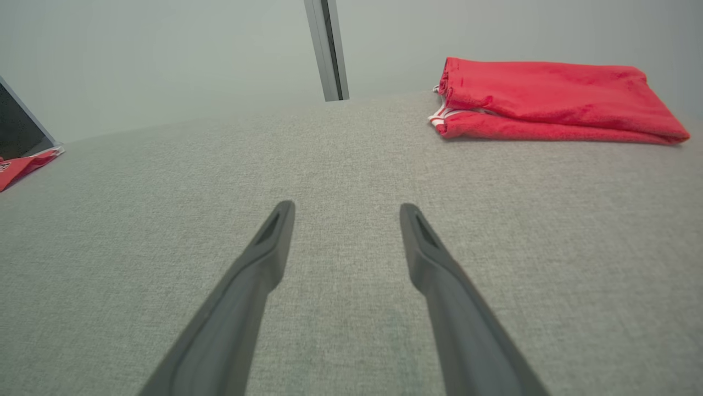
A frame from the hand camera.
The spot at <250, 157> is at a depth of 0.28 m.
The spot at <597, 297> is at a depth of 0.13 m.
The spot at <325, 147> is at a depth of 0.28 m.
